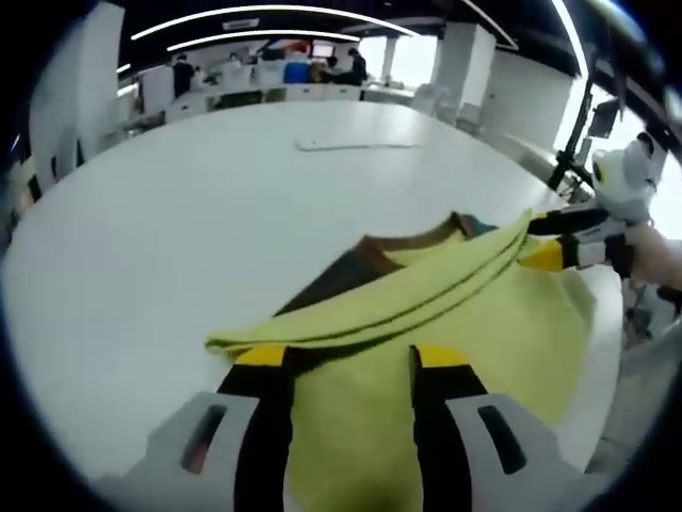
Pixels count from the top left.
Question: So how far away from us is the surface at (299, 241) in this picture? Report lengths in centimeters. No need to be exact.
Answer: 19 centimeters

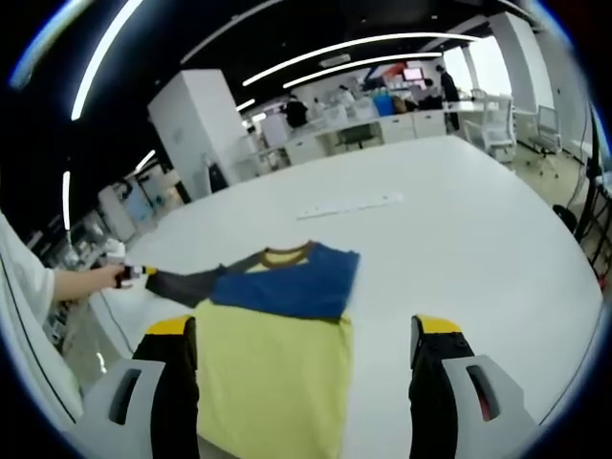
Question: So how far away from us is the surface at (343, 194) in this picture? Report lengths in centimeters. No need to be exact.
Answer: 62 centimeters

